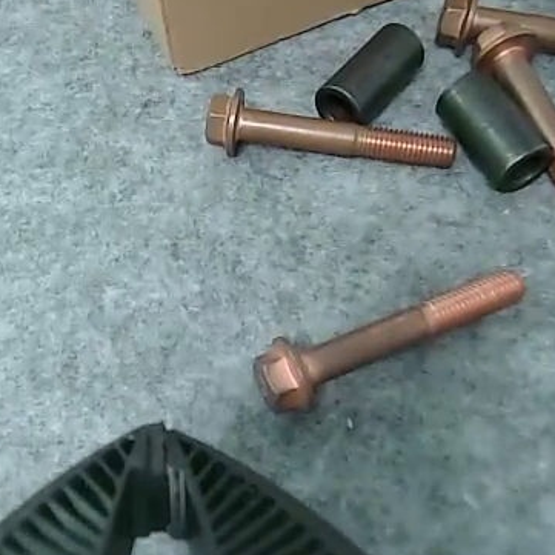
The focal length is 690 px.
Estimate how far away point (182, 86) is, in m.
0.239
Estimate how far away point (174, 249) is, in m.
0.208
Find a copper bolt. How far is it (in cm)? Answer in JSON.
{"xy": [291, 371], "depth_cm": 16.9}
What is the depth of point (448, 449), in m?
0.172
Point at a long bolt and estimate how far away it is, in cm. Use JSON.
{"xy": [232, 122], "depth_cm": 20.9}
